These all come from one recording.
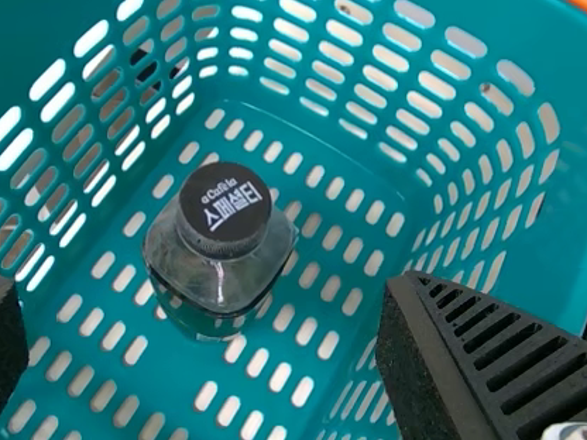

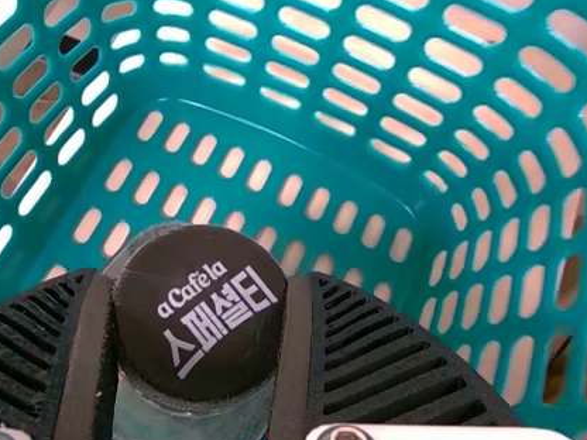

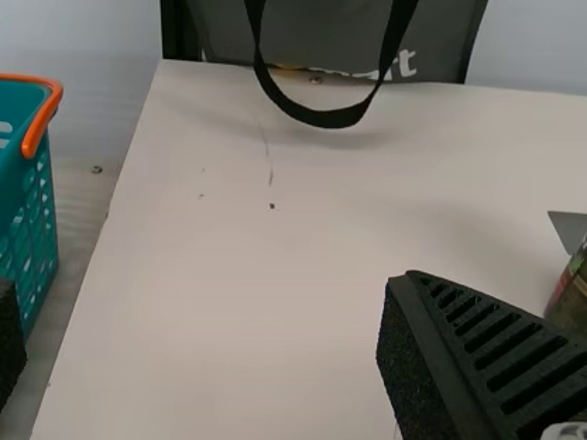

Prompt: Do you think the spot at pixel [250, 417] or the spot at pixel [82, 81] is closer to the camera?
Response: the spot at pixel [250, 417]

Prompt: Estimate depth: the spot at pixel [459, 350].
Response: about 9 centimetres

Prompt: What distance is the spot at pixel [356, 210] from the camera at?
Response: about 45 centimetres

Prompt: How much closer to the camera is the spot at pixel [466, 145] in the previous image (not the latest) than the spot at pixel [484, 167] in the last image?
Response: 24 centimetres

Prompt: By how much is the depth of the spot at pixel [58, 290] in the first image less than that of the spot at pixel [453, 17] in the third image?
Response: 18 centimetres

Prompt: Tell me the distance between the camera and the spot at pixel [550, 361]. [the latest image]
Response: about 9 centimetres

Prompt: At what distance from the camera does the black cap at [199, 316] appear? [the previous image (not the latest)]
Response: about 11 centimetres

